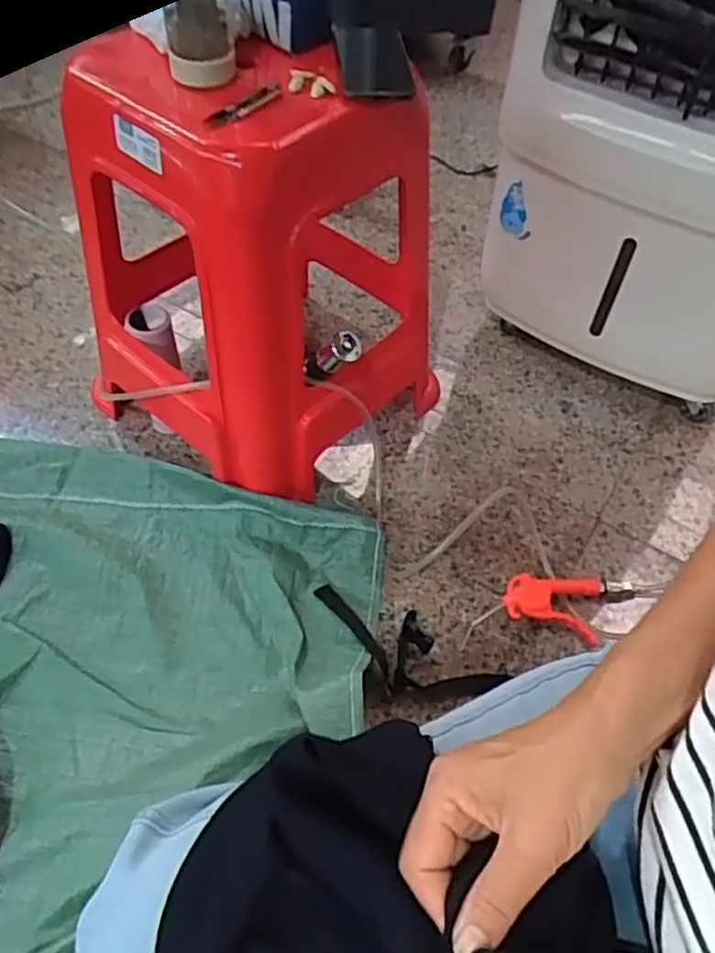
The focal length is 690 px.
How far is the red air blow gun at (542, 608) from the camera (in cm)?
89.3
